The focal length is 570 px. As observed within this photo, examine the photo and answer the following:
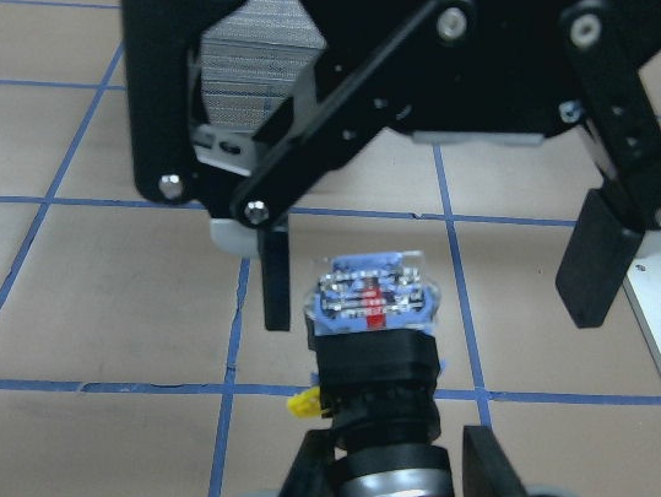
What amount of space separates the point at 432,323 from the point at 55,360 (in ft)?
1.558

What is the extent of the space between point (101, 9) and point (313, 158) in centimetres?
101.0

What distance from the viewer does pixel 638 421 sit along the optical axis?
53.0 centimetres

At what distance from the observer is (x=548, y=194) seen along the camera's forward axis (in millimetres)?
737

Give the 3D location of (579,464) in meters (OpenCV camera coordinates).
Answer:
(0.224, 0.194, 0.499)

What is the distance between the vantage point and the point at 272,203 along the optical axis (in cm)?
13.0

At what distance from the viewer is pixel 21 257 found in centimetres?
62.2

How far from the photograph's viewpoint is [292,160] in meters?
0.123

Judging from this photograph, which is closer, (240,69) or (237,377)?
(237,377)

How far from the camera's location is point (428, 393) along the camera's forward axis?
16.5 centimetres

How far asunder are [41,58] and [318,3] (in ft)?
2.978

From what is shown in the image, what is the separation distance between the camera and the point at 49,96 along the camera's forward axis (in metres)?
0.811

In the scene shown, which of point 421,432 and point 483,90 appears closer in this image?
point 483,90

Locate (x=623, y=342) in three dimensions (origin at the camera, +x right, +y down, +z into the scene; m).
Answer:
(0.310, 0.100, 0.587)

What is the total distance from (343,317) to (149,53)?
0.303ft

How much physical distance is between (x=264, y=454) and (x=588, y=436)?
0.298 metres

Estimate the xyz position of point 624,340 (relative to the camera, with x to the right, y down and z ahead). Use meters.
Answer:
(0.313, 0.098, 0.590)

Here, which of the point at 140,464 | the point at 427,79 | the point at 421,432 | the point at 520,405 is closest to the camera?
the point at 427,79

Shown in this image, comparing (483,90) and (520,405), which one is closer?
(483,90)

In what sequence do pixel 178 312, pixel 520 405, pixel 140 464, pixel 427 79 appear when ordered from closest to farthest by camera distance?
1. pixel 427 79
2. pixel 140 464
3. pixel 520 405
4. pixel 178 312

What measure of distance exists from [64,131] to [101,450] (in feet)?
1.488

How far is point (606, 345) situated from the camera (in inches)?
23.04

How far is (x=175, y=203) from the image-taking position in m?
0.130
